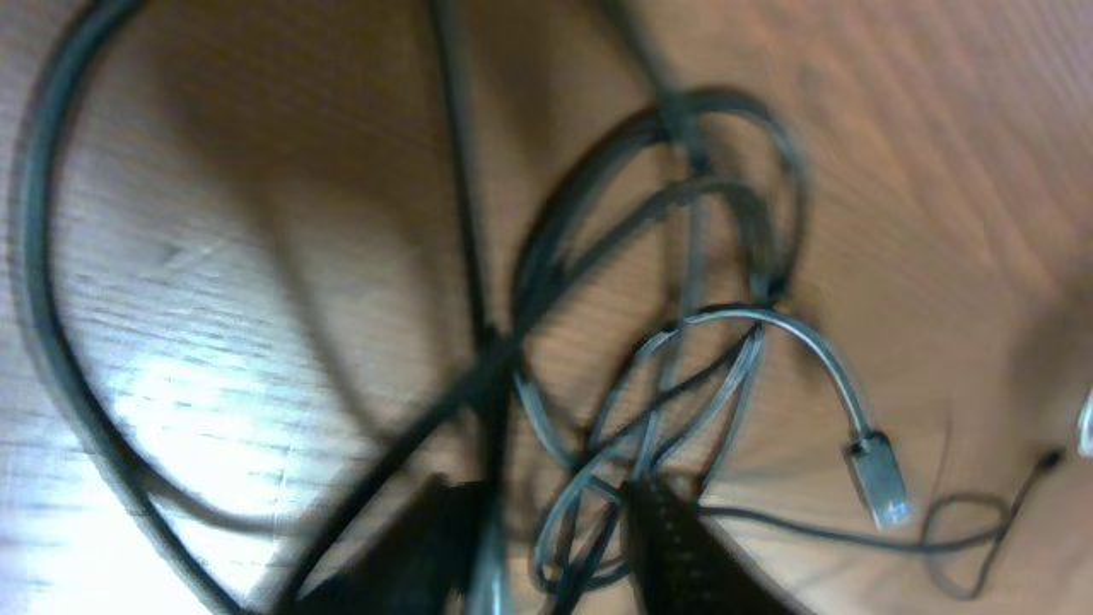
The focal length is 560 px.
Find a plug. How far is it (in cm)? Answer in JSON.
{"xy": [871, 455], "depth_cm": 28.8}
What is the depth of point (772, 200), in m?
0.19
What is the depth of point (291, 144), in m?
0.11
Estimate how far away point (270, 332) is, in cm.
12.6
